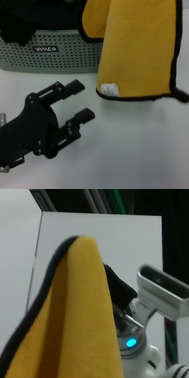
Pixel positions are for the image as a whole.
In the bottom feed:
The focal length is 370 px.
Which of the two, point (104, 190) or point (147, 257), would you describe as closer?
point (147, 257)

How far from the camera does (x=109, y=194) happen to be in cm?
257.7

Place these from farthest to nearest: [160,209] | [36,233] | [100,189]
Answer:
[160,209] > [100,189] > [36,233]

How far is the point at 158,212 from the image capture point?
10.425 ft

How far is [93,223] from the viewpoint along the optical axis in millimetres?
1166

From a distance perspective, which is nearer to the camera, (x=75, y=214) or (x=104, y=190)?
(x=75, y=214)

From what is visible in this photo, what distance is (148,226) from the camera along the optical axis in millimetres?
1150

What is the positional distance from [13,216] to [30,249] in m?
0.114

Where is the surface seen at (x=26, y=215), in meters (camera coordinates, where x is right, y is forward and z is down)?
(-0.193, 1.083, -0.195)

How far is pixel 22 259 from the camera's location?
3.379ft

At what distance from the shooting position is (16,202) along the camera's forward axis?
3.369ft

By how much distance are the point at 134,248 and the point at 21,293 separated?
355 millimetres

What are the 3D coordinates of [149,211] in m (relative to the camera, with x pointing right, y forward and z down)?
(0.471, 3.185, -0.610)

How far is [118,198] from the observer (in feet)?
8.627

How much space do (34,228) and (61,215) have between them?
0.374ft

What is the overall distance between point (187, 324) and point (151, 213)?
187.6 cm

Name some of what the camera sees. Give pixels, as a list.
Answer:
- towel [70, 367]

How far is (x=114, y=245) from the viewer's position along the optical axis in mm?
1108
